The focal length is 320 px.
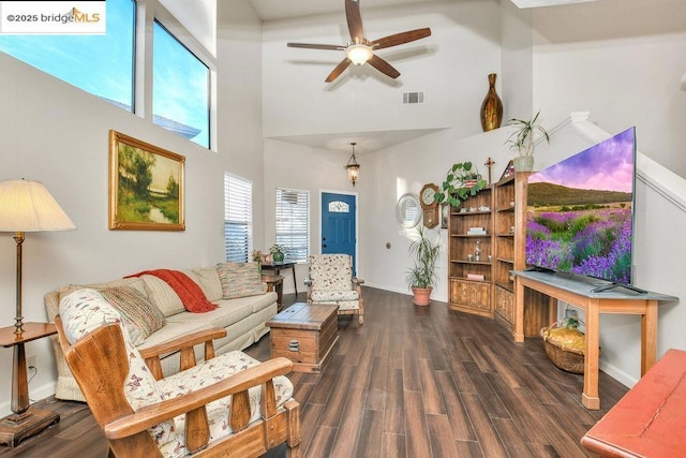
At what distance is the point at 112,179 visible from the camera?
2.89 meters

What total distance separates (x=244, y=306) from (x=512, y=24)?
18.1 ft

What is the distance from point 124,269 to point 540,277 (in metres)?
3.93

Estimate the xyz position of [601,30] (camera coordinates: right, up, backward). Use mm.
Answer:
(3312, 2537, -4094)

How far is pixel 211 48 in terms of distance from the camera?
14.7 feet

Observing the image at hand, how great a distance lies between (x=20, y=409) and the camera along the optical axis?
190 cm

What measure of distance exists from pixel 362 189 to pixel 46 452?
20.5 feet

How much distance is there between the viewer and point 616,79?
13.3 feet

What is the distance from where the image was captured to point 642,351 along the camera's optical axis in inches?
84.7

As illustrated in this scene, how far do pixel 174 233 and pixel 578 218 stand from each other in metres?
4.04

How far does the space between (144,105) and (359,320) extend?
345 centimetres

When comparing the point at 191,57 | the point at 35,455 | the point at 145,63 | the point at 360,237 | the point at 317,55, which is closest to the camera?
the point at 35,455

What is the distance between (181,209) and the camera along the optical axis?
3824 millimetres

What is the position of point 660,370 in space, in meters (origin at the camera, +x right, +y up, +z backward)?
(1.24, -0.55, -1.25)

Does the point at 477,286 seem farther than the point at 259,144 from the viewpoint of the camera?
No

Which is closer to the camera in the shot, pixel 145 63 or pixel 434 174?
pixel 145 63

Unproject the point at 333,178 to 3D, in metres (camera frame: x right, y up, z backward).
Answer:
(-0.20, 1.11, -7.03)

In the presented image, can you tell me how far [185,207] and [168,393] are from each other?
284cm

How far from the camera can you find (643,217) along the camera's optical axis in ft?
7.63

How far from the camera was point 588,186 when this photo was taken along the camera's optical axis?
8.06ft

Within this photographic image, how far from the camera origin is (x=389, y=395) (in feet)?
7.72

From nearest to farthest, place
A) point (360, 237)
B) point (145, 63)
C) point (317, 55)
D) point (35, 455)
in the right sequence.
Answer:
1. point (35, 455)
2. point (145, 63)
3. point (317, 55)
4. point (360, 237)

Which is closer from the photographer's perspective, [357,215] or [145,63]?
[145,63]
